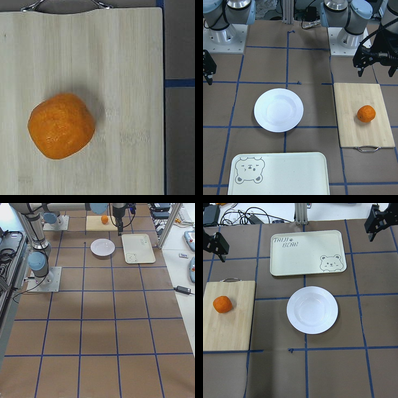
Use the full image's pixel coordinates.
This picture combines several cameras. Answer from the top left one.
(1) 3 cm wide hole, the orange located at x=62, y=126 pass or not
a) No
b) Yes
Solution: a) No
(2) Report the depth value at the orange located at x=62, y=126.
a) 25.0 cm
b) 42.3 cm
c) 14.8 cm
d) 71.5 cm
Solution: b) 42.3 cm
